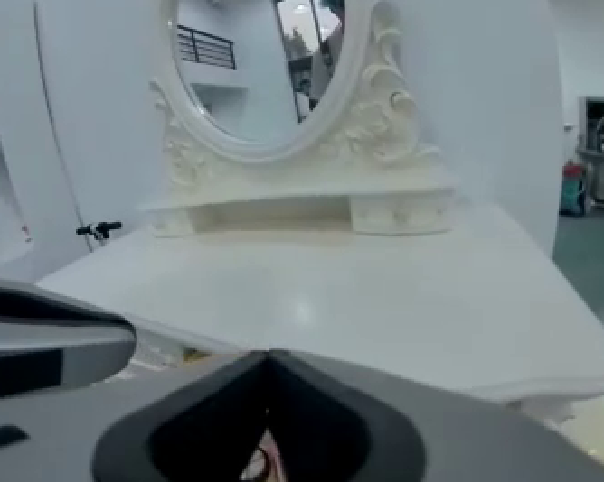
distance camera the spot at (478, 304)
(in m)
0.27 m
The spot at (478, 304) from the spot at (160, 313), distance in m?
0.40 m
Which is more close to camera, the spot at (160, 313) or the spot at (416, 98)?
the spot at (160, 313)
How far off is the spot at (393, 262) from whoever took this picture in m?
0.39 m
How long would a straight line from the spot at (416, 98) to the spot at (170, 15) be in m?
0.65 m
